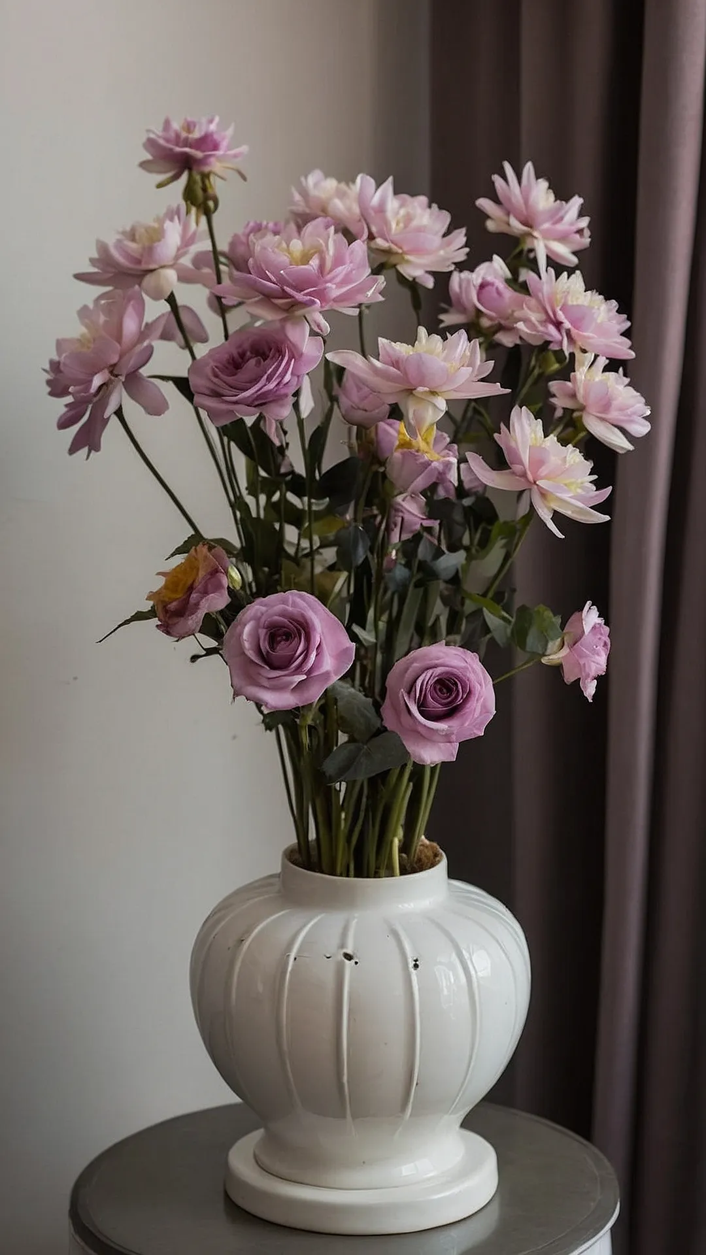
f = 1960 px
> the white ceramic vase how wide
About 0.18 m
> For real, which is bigger: the vase base or the drooping flower head at (422, 374)?
The vase base
> The white ceramic vase — depth?
About 1.10 m
